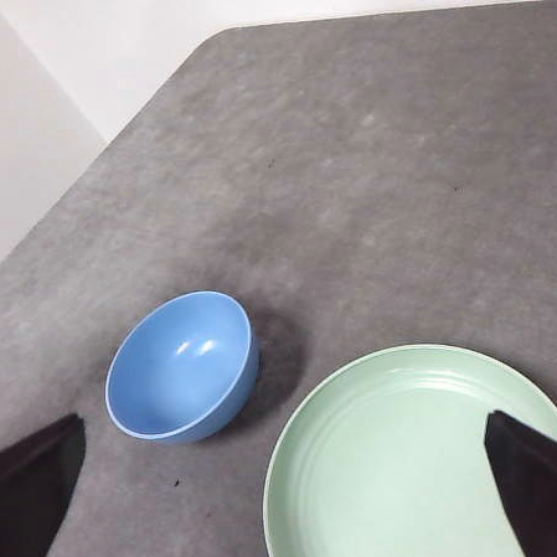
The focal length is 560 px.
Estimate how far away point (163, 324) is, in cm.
50.7
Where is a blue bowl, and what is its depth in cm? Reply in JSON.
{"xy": [185, 366], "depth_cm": 51.0}
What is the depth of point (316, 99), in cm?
69.6
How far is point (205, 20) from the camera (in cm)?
93.2
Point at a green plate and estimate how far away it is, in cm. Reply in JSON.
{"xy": [381, 496], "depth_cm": 36.9}
